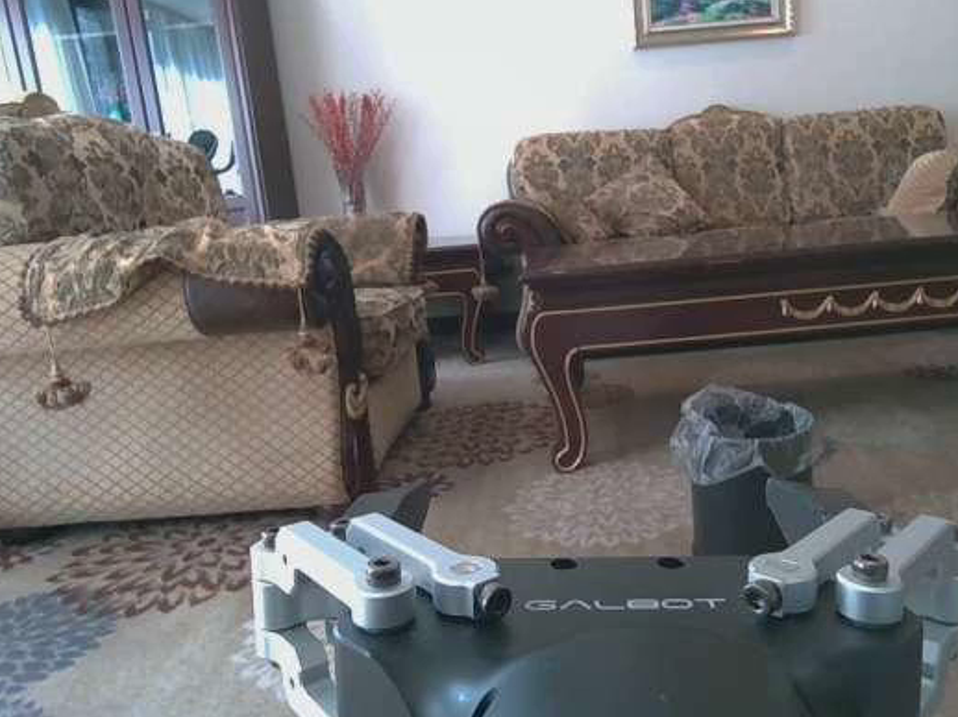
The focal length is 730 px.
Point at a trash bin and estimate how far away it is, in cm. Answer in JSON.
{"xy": [738, 451], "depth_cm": 120.7}
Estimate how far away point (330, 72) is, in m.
3.67
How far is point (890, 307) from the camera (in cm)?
176.8
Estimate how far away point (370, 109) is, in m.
3.63
